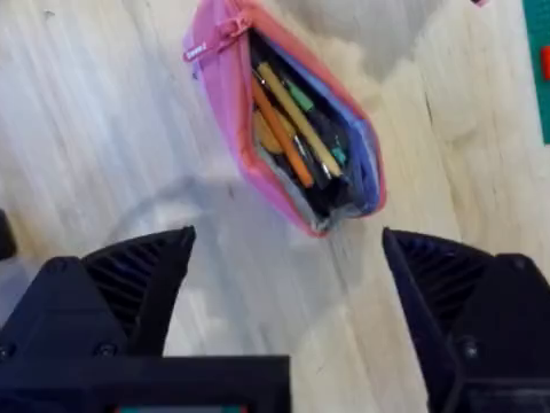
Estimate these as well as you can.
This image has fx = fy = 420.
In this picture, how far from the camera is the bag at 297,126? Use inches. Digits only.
14.2

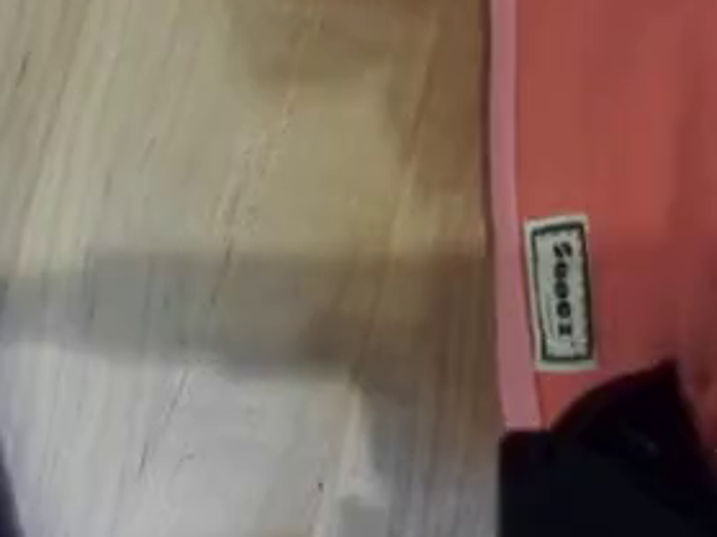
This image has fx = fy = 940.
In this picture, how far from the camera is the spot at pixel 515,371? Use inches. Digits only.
9.7

